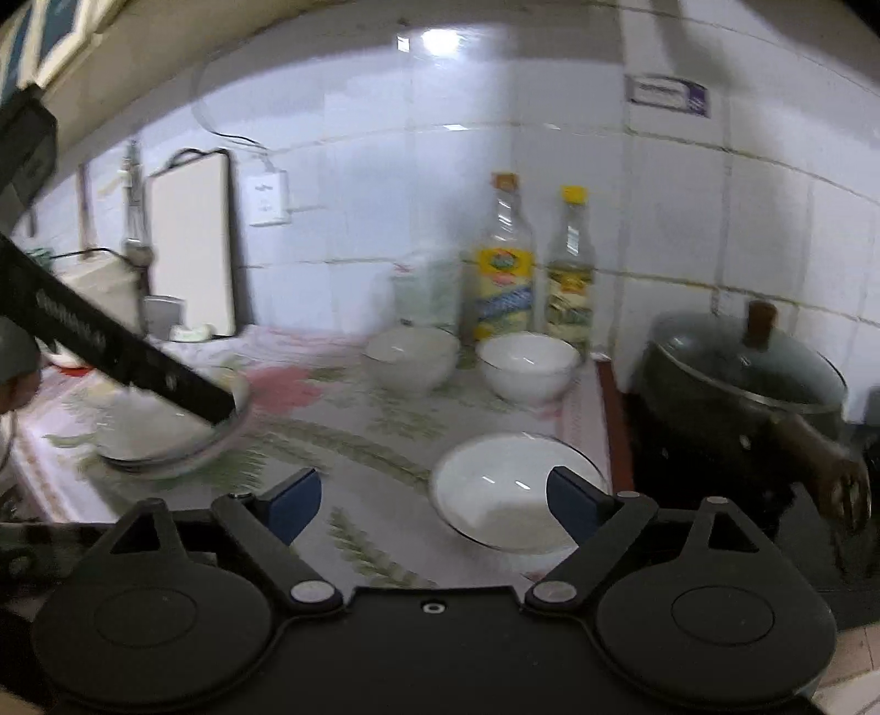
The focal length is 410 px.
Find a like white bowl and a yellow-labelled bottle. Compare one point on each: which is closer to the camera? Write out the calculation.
Like white bowl: at (407, 368), depth ≈ 45.2 cm
Yellow-labelled bottle: at (505, 257), depth ≈ 51.0 cm
Comparison: 45.2 < 51.0
Closer to the camera: like white bowl
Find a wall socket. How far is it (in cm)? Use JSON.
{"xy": [267, 190], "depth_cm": 62.3}
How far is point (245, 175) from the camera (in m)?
0.623
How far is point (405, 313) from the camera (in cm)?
60.3
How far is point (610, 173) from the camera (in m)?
0.470
